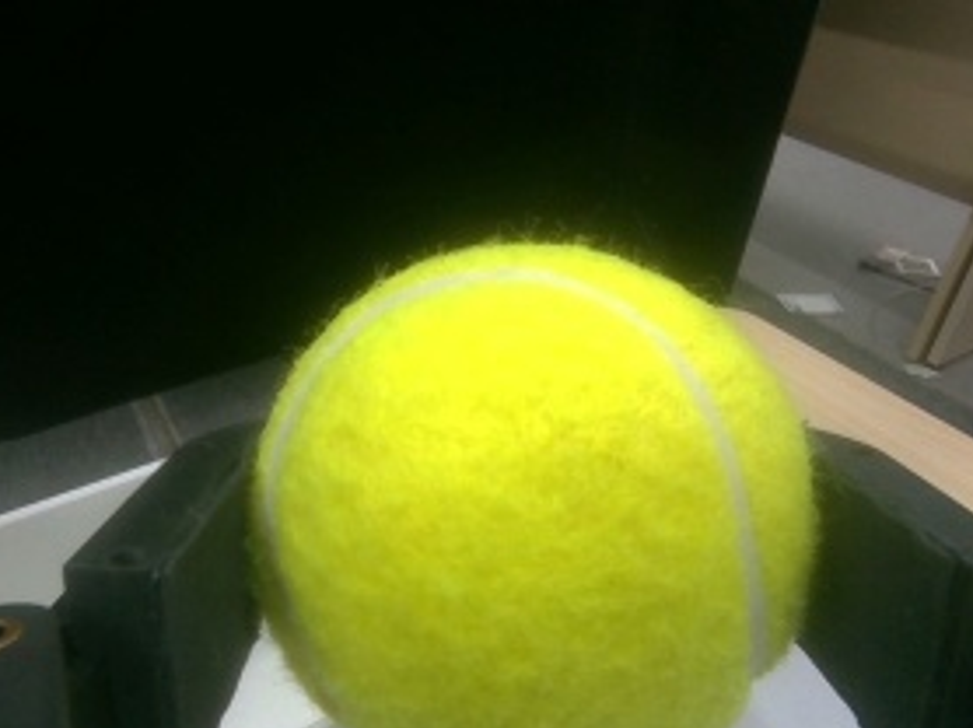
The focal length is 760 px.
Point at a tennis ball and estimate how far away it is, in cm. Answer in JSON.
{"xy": [533, 512], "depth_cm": 6.1}
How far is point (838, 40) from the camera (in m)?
1.52
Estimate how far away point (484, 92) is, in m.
1.14
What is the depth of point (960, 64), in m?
1.37
